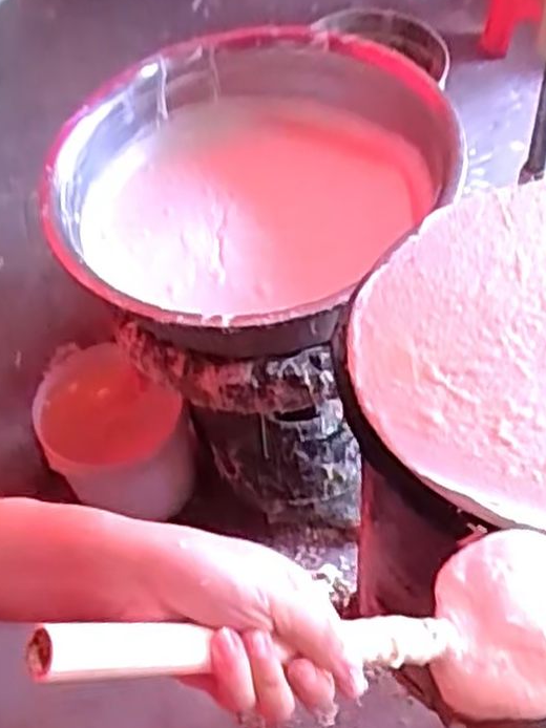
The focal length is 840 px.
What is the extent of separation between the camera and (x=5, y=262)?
2.097m

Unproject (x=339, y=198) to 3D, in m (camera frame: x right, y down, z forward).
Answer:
(0.104, -0.257, 1.331)

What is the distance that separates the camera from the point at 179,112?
1.296 m

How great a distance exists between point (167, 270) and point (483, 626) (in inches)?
32.31

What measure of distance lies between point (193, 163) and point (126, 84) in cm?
14.6

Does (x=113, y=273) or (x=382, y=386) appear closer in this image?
(x=382, y=386)

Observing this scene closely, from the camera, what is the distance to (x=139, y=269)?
1.181 metres

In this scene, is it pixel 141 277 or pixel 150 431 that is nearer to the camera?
pixel 141 277

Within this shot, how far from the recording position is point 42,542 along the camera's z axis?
339 millimetres

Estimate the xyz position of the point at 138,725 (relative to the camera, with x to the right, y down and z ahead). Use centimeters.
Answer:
(-24.2, 64.8, 145.0)

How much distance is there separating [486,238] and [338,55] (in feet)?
1.858

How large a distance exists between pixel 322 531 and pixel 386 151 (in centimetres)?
69.5

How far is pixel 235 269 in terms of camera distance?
1.156 metres

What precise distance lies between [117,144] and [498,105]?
1847 millimetres

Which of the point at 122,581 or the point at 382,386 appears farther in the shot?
the point at 382,386

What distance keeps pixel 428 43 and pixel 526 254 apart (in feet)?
3.989

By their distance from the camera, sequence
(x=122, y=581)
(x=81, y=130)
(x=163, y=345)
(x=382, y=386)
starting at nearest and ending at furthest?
(x=122, y=581) < (x=382, y=386) < (x=163, y=345) < (x=81, y=130)

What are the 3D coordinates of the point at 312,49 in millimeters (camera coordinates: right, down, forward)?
(58, -467, 1291)

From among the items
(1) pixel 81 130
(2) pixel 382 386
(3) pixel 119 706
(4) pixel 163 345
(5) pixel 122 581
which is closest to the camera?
(5) pixel 122 581

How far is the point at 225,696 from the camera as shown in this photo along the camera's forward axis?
33.3 centimetres

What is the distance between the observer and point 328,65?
4.147ft

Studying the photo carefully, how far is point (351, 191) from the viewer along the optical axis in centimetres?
131.3

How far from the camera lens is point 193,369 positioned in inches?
43.04
